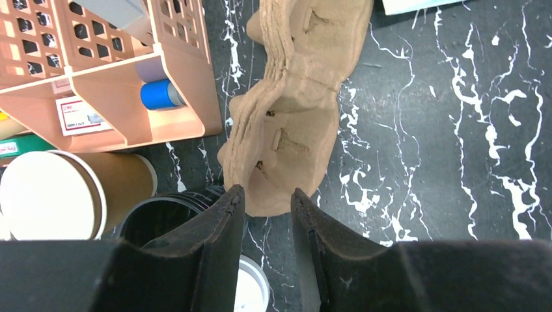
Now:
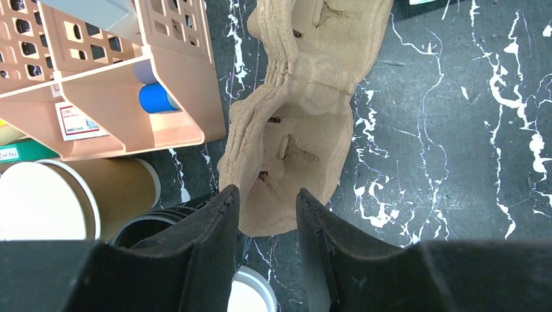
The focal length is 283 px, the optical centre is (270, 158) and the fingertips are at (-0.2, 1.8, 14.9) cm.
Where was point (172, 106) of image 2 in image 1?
[172, 102]
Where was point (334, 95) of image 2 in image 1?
[323, 91]
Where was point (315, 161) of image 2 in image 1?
[305, 151]
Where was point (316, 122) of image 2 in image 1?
[306, 116]
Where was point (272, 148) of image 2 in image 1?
[267, 140]
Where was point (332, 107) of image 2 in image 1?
[321, 101]
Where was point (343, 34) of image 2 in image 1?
[329, 39]
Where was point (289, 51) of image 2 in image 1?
[287, 49]
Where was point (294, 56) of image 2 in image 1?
[291, 54]
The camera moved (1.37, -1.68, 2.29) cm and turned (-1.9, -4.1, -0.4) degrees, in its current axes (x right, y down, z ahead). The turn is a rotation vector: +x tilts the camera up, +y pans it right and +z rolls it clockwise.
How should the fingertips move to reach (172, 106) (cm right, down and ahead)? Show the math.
In image 1: (172, 102)
Lens distortion: small
Corrected for the turn = (172, 102) rotated by (1.9, 4.1, 0.4) degrees = (194, 93)
Parallax in x = 194 - 172 = 22 px
Pixels from centre = 194 - 270 = -76 px
Depth = (focal length * move right - pixels from centre * move ahead) / parallax = (283 * 1.37 - (-76) * 2.29) / 22 = (387.71 - (-174.04)) / 22 = 561.75 / 22 = 25.5 cm
Right of the camera ~ -9.0 cm
Down from the camera ~ -4.8 cm
From the fingertips = (right, down, depth) - fingertips = (-9.0, -4.8, 25.5) - (-0.2, 1.8, 14.9) = (-8.8, -6.6, 10.6) cm
Would the fingertips close on that exact spot? no
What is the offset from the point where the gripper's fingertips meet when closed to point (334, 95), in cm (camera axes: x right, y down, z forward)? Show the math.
In image 1: (323, 91)
Lens distortion: small
Corrected for the turn = (323, 91) rotated by (1.9, 4.1, 0.4) degrees = (345, 80)
Parallax in y = 80 - 95 = -15 px
Pixels from centre = 80 - 158 = -78 px
Depth = (focal length * move down - pixels from centre * move ahead) / parallax = (283 * (-1.68) - (-78) * 2.29) / (-15) = (-475.44 - (-178.62)) / (-15) = -296.82 / (-15) = 19.8 cm
Right of the camera = (x - centre x) * depth / focal length = (334 - 270) * 19.8 / 283 = 4.5 cm
Down from the camera = (y - centre y) * depth / focal length = (95 - 158) * 19.8 / 283 = -4.4 cm
From the fingertips = (right, down, depth) - fingertips = (4.5, -4.4, 19.8) - (-0.2, 1.8, 14.9) = (4.7, -6.2, 4.9) cm
Would the fingertips close on that exact spot? no
